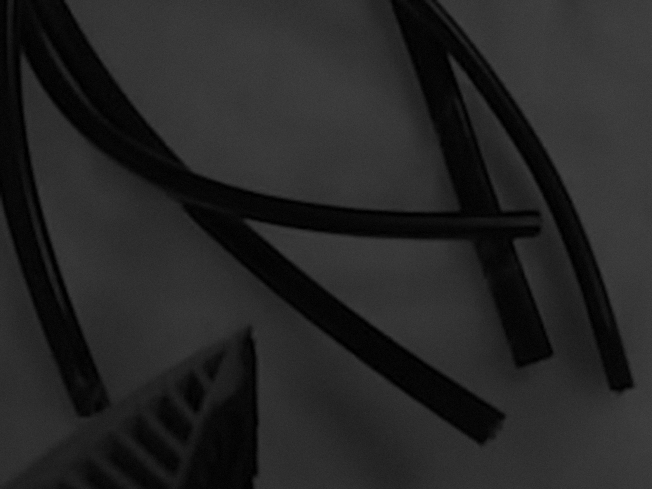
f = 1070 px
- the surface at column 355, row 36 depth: 17 cm
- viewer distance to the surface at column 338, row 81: 17 cm
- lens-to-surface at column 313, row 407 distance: 17 cm
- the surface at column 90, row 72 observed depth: 16 cm
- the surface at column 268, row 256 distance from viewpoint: 16 cm
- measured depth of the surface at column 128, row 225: 17 cm
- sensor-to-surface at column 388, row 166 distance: 17 cm
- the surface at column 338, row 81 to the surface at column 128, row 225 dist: 4 cm
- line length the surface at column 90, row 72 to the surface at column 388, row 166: 5 cm
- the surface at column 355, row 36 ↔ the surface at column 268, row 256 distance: 4 cm
